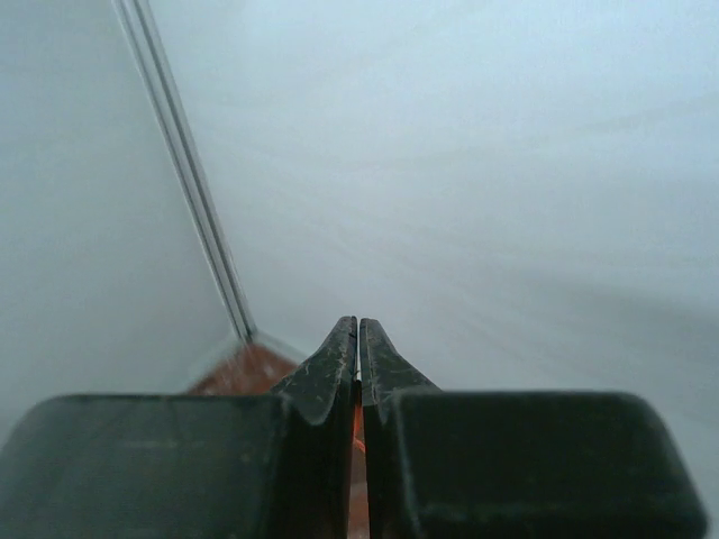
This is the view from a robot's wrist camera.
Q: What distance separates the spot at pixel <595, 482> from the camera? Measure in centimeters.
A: Roughly 3.0 cm.
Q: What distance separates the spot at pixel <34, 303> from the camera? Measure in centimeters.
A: Roughly 59.1 cm.
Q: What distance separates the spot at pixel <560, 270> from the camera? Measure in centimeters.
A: Roughly 40.4 cm.
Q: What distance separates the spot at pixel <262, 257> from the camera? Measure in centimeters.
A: Roughly 72.8 cm.
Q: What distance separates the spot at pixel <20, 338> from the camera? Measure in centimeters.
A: Roughly 58.9 cm.
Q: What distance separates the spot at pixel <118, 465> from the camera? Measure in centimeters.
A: Roughly 3.1 cm.
